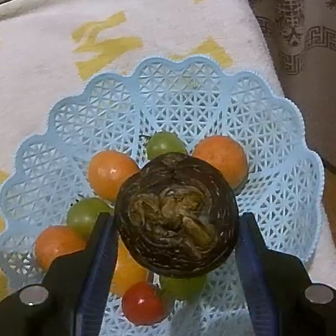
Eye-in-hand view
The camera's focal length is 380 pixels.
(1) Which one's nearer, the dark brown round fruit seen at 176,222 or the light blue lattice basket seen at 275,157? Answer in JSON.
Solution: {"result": "dark brown round fruit"}
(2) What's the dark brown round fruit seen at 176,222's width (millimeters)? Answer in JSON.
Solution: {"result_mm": 38}
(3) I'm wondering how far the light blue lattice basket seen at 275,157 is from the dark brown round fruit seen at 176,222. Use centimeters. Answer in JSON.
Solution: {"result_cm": 15.0}
